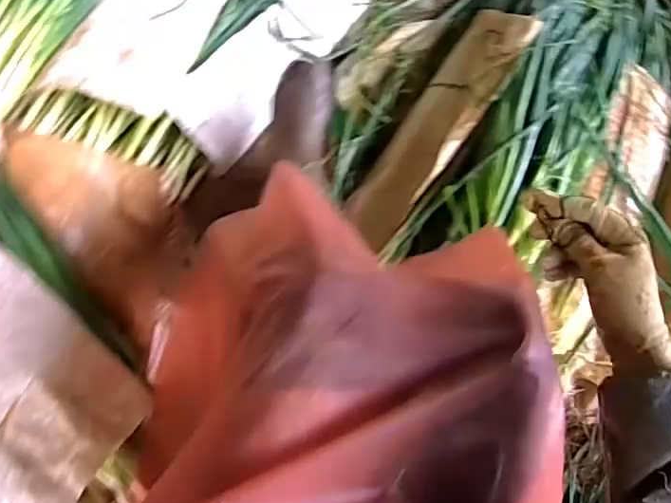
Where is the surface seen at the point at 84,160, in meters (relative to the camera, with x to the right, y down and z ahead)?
(-0.363, -0.133, 0.789)

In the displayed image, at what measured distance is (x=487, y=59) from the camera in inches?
34.61

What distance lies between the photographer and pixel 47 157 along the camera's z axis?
2.503ft

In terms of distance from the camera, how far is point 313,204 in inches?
21.87

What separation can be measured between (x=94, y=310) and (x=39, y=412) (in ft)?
0.75

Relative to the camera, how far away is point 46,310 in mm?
671

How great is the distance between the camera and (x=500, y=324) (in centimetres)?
46.5

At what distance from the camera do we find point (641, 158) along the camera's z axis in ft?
2.74

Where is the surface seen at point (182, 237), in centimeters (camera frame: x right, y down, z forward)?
(-23.6, -2.1, 88.3)

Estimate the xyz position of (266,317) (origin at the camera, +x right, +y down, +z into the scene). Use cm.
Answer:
(-5.6, 5.5, 48.5)

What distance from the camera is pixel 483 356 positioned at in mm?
453

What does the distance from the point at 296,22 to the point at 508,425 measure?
0.77 metres

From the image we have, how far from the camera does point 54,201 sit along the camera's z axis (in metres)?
0.77

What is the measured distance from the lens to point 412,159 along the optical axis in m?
0.85
